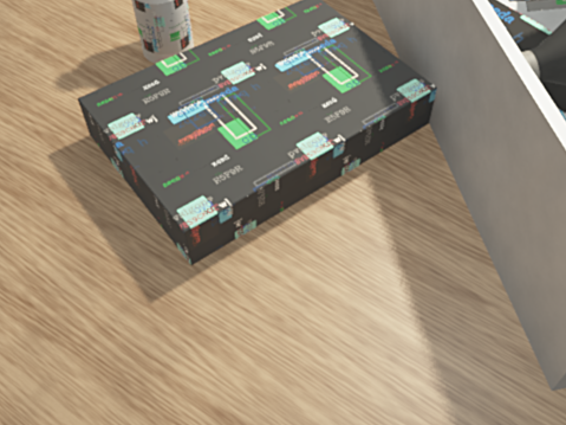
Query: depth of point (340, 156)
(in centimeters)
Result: About 60.5 centimeters.
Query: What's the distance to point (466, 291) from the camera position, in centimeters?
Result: About 55.1 centimeters.
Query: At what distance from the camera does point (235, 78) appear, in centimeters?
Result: About 64.1 centimeters.
